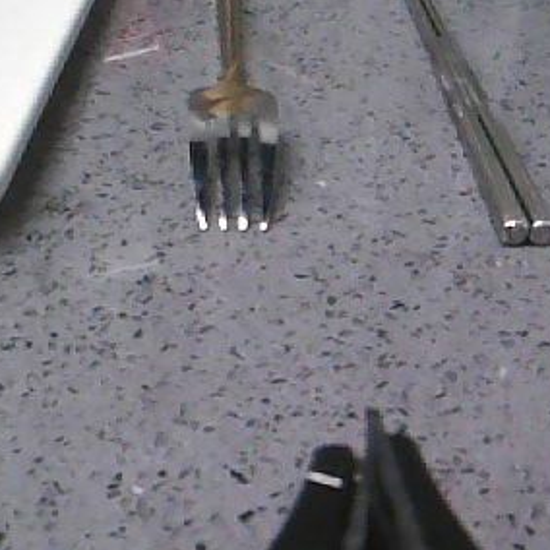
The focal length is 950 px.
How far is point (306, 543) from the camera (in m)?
0.089
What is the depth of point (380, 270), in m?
0.224
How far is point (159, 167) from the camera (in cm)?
25.0
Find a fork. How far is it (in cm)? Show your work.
Position in the image: (235, 130)
Edge pixels: (192, 91), (266, 91)
Size in pixels = 266 - 192 = 74 px
Physical size: about 1.9 cm
Distance from the camera = focal length * physical size / size in pixels = 950 * 1.9 / 74 = 24.4 cm
